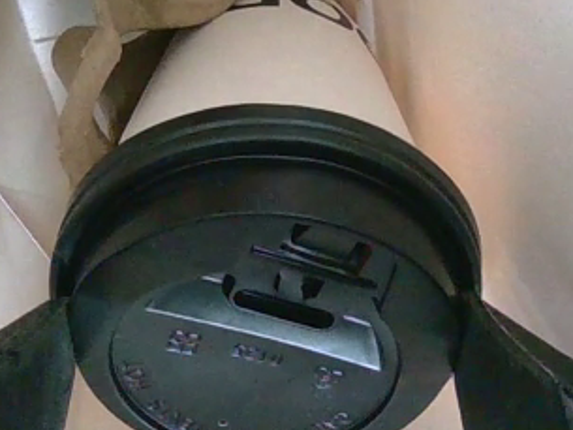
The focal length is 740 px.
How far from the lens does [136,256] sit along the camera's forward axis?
127mm

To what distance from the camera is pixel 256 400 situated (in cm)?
14.8

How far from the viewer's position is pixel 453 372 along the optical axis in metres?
0.147

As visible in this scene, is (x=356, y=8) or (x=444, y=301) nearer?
(x=444, y=301)

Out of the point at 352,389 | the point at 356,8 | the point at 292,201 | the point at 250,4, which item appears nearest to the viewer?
the point at 292,201

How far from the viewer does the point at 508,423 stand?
0.112 metres

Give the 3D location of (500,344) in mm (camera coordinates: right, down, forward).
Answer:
(34, 21, 118)

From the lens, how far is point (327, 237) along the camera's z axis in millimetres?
126

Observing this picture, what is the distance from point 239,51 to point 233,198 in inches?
2.23

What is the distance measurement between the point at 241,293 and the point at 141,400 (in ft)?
0.108

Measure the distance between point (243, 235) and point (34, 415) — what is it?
0.145 feet

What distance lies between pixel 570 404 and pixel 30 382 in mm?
79

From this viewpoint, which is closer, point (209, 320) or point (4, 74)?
point (209, 320)

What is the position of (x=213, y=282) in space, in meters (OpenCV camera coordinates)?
(-0.013, 0.012, 0.135)

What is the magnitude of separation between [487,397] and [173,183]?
6.5 cm

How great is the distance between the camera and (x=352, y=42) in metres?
0.199

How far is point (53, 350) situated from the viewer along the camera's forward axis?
0.126 metres

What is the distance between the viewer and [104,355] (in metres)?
0.140

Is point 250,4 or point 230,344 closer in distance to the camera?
point 230,344

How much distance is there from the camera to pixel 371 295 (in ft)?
0.435

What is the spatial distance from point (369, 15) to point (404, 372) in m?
0.135

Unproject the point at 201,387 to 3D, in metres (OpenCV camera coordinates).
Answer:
(-0.017, 0.034, 0.146)

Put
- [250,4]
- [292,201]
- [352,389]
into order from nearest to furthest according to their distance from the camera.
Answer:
[292,201] → [352,389] → [250,4]
